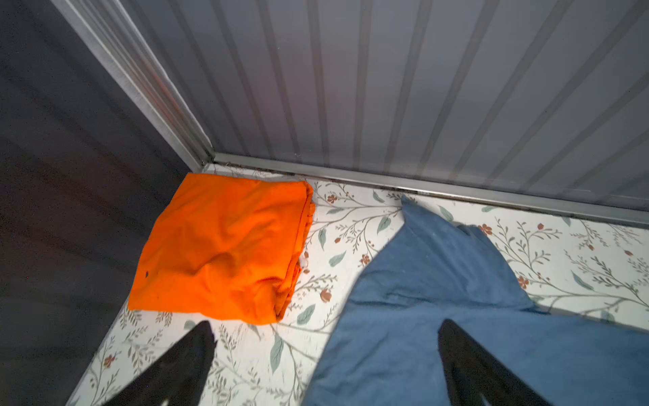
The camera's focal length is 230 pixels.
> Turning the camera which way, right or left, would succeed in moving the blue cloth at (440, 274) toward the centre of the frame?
Right.
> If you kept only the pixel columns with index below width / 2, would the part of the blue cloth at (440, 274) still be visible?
No.
